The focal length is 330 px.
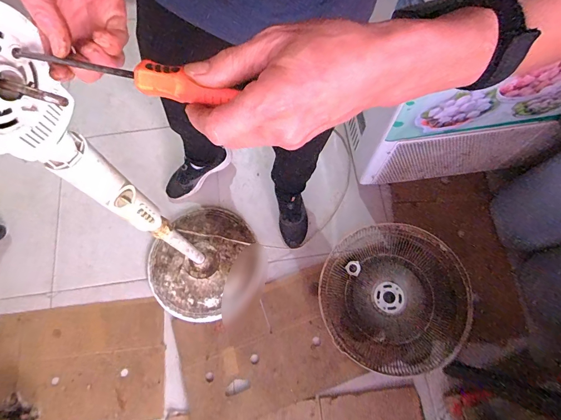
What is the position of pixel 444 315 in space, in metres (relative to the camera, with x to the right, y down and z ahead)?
(0.497, 0.321, 1.008)

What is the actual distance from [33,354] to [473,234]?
4.668 ft

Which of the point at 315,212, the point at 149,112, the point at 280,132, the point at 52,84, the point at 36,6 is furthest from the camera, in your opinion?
the point at 149,112

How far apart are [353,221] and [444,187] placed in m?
0.37

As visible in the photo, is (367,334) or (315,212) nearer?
(367,334)

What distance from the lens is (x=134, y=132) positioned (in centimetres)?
132.1

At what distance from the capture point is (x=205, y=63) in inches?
8.57

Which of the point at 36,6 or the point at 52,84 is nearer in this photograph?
the point at 36,6

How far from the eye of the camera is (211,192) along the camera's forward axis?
1.22m

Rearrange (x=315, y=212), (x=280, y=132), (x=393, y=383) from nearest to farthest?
(x=280, y=132) < (x=393, y=383) < (x=315, y=212)

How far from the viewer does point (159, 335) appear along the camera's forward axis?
1061 mm

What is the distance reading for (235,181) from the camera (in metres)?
1.23

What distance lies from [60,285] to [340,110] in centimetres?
121.2

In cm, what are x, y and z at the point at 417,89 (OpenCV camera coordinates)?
(9.9, -8.8, 24.2)

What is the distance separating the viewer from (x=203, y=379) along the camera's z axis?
100.4cm

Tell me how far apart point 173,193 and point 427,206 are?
0.90 meters

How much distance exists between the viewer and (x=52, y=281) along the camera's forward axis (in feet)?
3.63

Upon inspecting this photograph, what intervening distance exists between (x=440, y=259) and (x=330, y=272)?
0.35 m

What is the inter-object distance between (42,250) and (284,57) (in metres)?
1.27

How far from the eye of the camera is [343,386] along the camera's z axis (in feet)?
3.22

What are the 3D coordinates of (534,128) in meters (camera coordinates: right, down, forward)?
(0.741, -0.238, 0.970)

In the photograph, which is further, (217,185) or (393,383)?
(217,185)

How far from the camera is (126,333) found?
105.5 cm
